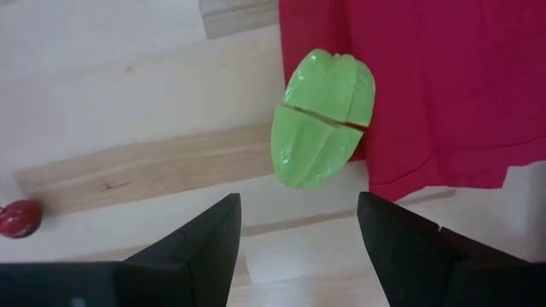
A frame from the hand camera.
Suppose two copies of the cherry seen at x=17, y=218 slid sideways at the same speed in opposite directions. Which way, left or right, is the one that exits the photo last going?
right
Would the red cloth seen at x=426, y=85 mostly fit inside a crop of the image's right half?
yes
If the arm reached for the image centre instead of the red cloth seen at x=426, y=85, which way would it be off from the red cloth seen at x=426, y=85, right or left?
left
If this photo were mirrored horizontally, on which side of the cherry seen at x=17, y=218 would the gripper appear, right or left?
left
